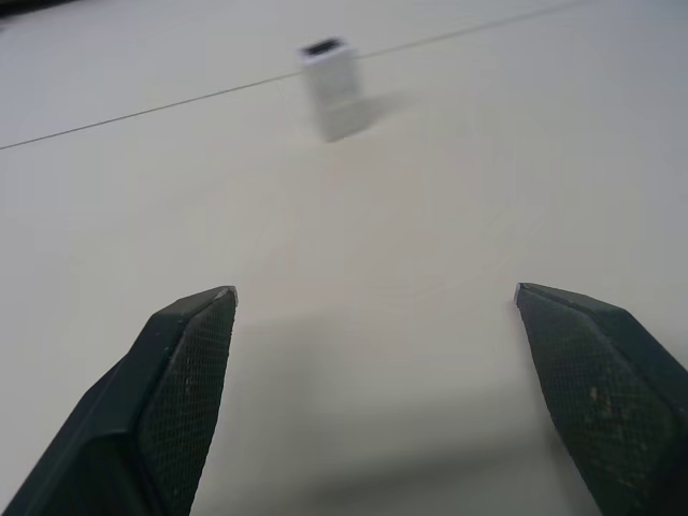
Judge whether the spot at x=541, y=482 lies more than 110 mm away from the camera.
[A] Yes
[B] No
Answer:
[B]
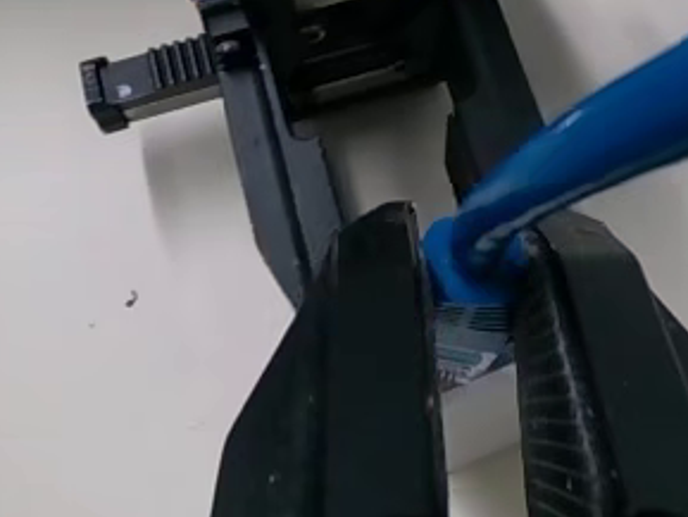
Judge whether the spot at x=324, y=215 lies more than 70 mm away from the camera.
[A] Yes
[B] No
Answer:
[A]
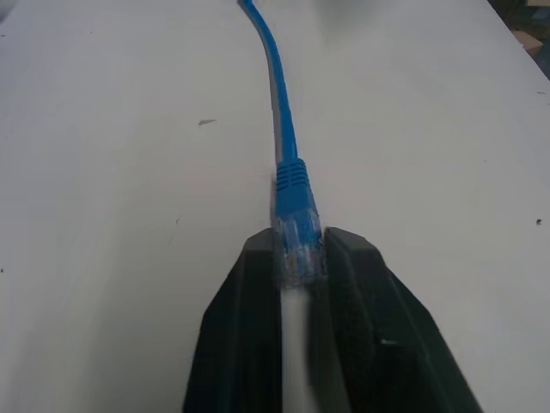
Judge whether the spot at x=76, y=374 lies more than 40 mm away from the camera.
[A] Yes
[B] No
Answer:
[A]
